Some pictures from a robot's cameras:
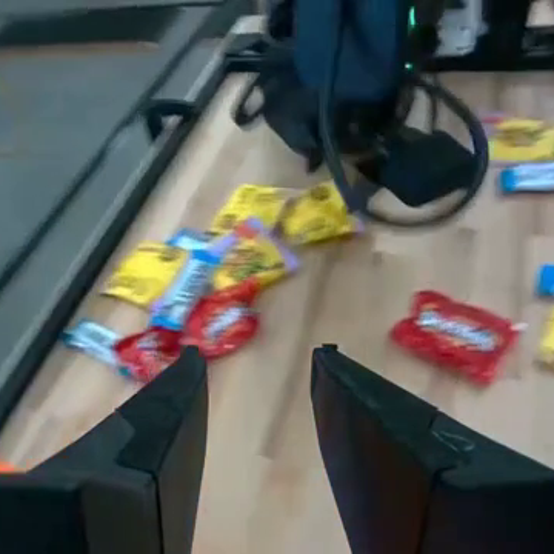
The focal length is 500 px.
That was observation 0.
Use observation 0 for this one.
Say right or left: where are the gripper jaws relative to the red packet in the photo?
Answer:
left
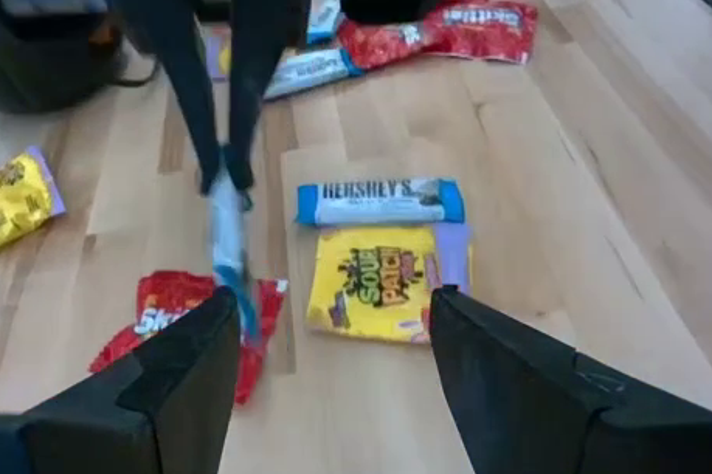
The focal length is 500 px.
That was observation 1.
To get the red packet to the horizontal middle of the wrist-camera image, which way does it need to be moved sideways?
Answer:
left
